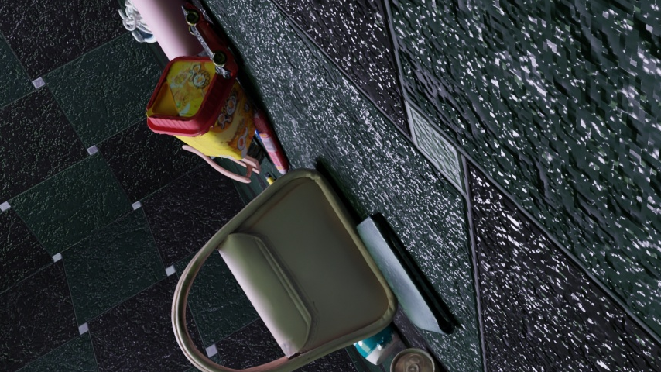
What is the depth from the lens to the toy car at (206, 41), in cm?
86.5
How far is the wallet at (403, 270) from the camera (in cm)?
66.6
